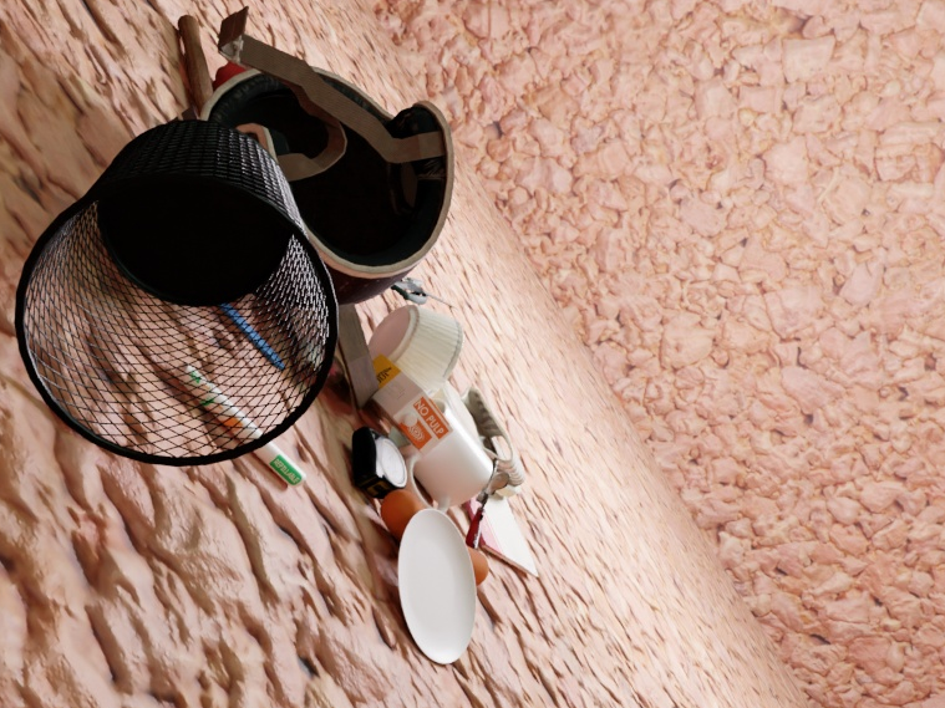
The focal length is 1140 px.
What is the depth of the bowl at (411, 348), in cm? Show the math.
Opposite edges: (370, 346), (462, 346)
Physical size ≈ 10.2 cm
Apparent size = 462 - 370 = 92 px
Depth = focal length · physical size / apparent size = 1140 · 10.2 / 92 = 126.4 cm
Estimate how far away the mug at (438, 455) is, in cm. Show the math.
Opposite edges: (418, 398), (469, 499)
Physical size ≈ 11.8 cm
Apparent size = √((469 - 418)² + (499 - 398)²) = 113 px
Depth = focal length · physical size / apparent size = 1140 · 11.8 / 113 = 119.0 cm
